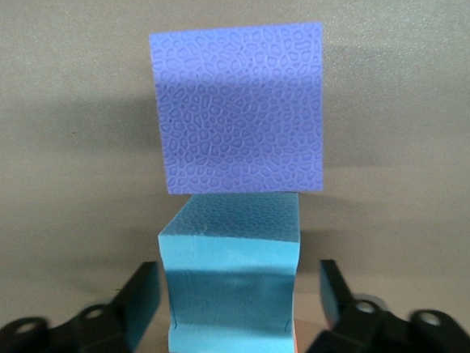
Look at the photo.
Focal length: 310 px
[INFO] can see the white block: No.
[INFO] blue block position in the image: (231, 276)
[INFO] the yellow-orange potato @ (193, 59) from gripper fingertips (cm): No yellow-orange potato in view.
